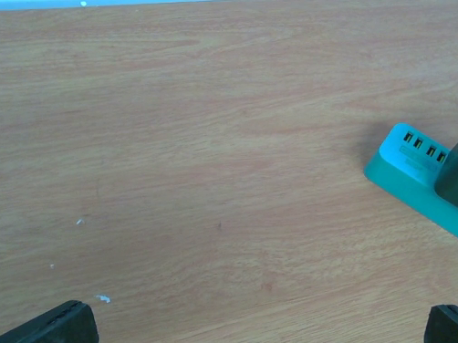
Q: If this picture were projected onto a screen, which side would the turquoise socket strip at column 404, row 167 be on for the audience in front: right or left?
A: right
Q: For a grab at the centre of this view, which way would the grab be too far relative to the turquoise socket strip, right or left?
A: left
